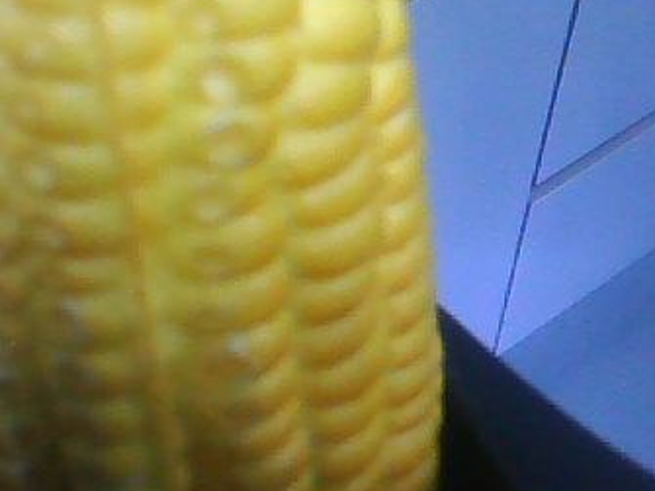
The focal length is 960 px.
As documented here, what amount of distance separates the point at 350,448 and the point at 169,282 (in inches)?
0.92

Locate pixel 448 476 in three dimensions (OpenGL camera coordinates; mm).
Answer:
(10, -20, -92)

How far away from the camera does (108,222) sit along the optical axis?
0.231 ft

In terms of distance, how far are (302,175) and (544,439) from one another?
0.030 m

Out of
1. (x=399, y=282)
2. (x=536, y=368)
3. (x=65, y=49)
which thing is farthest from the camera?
(x=536, y=368)

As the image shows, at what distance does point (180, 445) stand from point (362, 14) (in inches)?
1.47

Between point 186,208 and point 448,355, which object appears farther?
point 448,355

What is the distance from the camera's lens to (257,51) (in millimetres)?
69

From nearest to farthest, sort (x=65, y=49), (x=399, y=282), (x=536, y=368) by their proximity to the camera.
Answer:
(x=65, y=49)
(x=399, y=282)
(x=536, y=368)

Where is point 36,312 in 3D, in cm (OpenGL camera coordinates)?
(-2.2, -0.5, -7.4)

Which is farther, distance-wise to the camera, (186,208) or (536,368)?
(536,368)

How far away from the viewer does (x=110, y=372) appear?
76 millimetres

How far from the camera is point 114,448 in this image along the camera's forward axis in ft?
0.260

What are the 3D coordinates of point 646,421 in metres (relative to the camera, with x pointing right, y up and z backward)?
(0.401, -0.219, -1.359)

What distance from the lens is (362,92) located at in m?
0.076

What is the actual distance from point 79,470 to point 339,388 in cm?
2.2

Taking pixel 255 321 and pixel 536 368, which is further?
pixel 536 368

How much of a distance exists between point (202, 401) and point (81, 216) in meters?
0.018

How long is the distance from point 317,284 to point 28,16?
31 mm

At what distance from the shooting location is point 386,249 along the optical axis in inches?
3.26

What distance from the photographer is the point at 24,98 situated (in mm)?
66

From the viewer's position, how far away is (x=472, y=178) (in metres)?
0.898

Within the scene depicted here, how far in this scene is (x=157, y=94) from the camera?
68 millimetres
